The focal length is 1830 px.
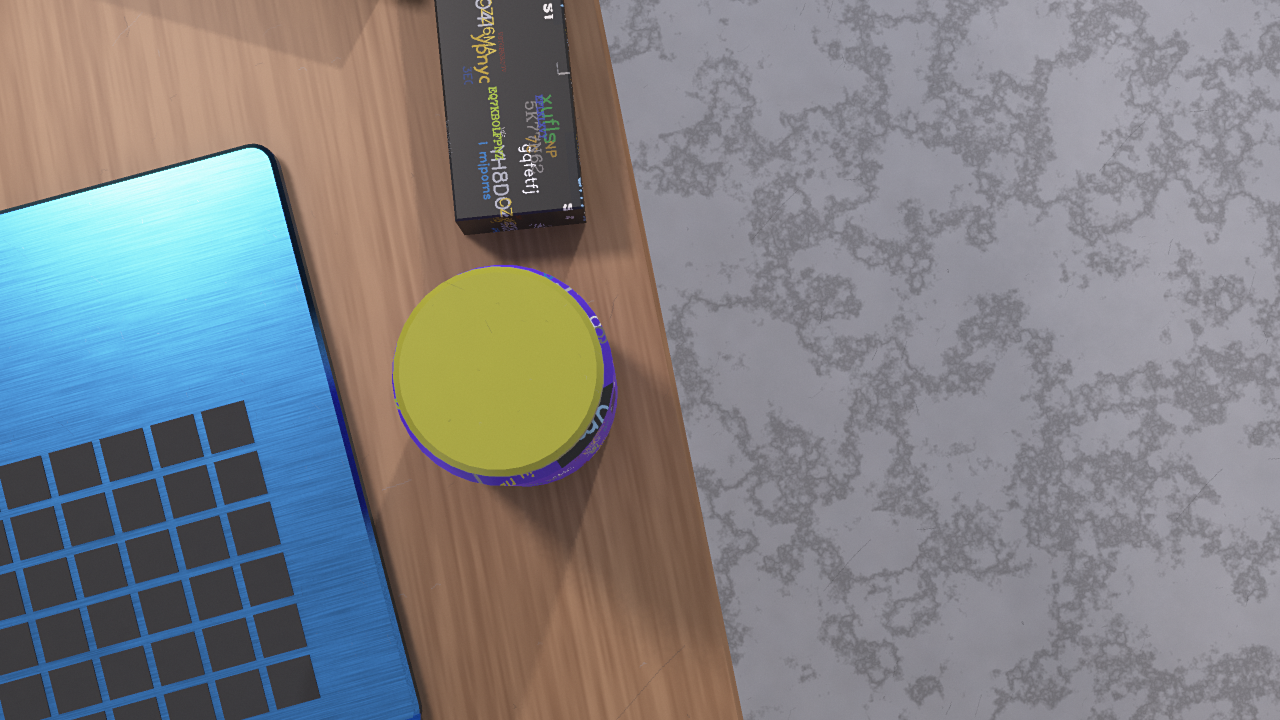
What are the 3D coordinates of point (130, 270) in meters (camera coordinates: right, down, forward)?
(-0.186, -0.033, 0.670)

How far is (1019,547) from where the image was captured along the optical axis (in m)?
1.488

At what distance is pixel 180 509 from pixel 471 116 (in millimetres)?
177

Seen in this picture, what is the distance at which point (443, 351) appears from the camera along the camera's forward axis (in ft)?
1.784

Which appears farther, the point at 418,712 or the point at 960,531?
the point at 960,531

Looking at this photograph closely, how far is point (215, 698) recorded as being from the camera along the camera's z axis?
0.659 metres

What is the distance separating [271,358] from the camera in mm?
668

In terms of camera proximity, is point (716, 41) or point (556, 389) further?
point (716, 41)

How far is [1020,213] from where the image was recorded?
1508mm

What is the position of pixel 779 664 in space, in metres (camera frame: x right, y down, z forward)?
(0.113, 0.246, 1.482)

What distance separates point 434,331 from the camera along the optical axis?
54.4 cm

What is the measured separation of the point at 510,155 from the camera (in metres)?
0.648

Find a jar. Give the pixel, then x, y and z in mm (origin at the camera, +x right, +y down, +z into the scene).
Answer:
(505, 377), at (-40, 5, 543)

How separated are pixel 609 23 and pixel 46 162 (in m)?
0.880

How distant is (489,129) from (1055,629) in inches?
38.13

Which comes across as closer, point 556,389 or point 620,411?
point 556,389

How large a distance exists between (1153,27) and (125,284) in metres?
1.076

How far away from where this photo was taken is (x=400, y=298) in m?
0.682
